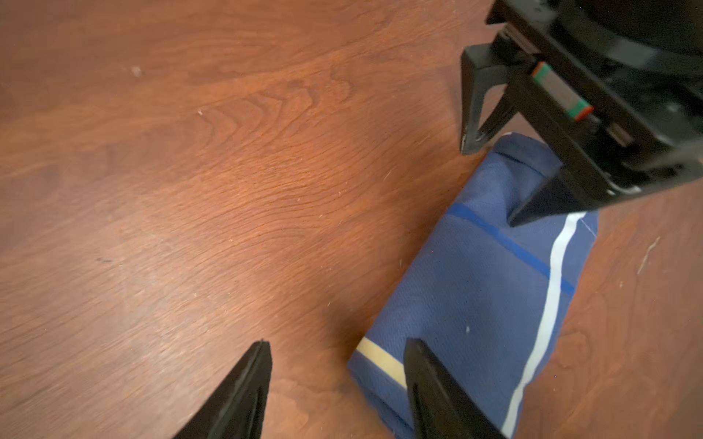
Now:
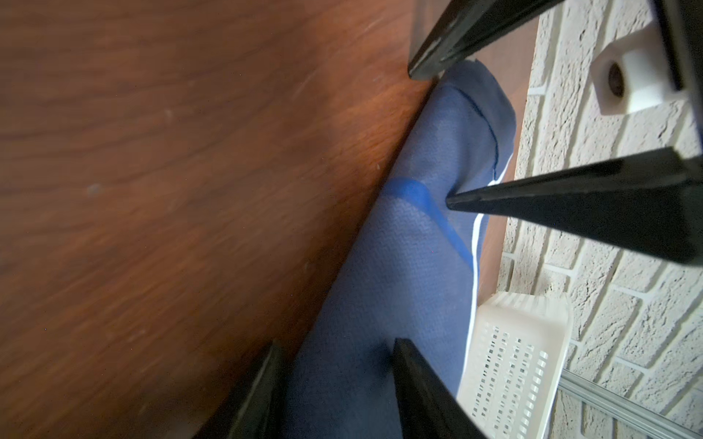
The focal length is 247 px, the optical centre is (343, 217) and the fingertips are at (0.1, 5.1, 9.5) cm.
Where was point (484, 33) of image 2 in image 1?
[499, 119]
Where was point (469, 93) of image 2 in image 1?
[506, 152]
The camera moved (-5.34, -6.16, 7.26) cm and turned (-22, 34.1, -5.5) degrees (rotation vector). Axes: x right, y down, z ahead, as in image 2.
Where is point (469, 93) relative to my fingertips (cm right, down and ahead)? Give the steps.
Match in image 1: (506, 152)
Lens distortion: small
Without the rotation = (506, 152) rotated by (22, -34.1, 5.5) degrees = (359, 67)
Disparity in x = 359 - 469 = -110 px
Pixels from centre = 359 - 343 = 16 px
Depth = (focal length × move right - pixels from centre × move ahead) / disparity = (247 × (-5.34) - 16 × 7.26) / (-110) = (-1318.98 - 116.16) / (-110) = -1435.14 / (-110) = 13.0 cm
Right of the camera ≈ 6.6 cm
Down from the camera ≈ -6.2 cm
From the fingertips = (right, down, depth) - fingertips = (6.6, -6.2, 13.0) - (0.1, 5.1, 9.5) = (6.5, -11.3, 3.5) cm
Between the fingers? no
